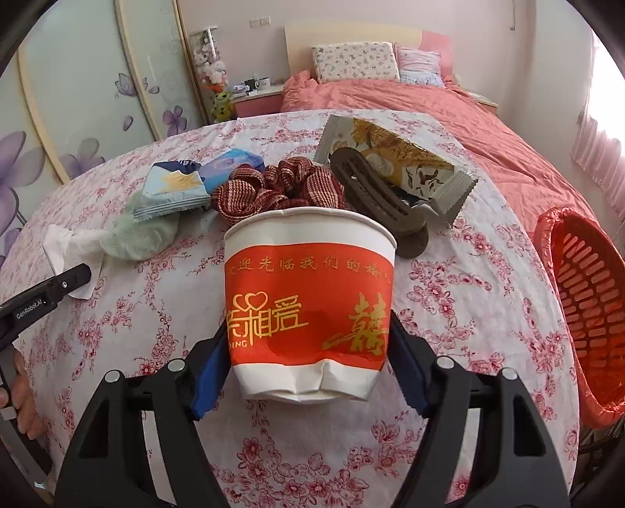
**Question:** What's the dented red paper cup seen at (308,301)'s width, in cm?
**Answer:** Approx. 7.0 cm

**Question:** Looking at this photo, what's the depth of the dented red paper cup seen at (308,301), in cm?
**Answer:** Approx. 9.3 cm

